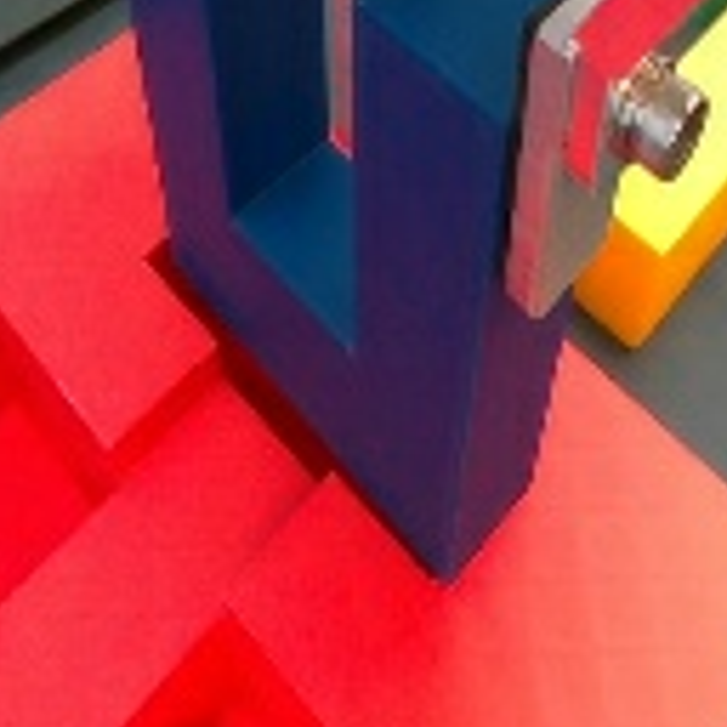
(1) Quick one: the point at (127, 337) nearer the lens than the point at (462, 218)?
Solution: No.
(2) Compute the depth of the point at (462, 127) in camera coordinates.
Solution: Roughly 5.1 inches.
(3) Distance, the point at (462, 218) to the point at (724, 701)?
Solution: Roughly 4.0 inches.
(4) Can you tell how far the point at (264, 417) is from the camera?
Solution: Roughly 9.4 inches.
(5) Checking: how far is the point at (127, 337) from the point at (264, 417)?
Solution: Roughly 1.5 inches.
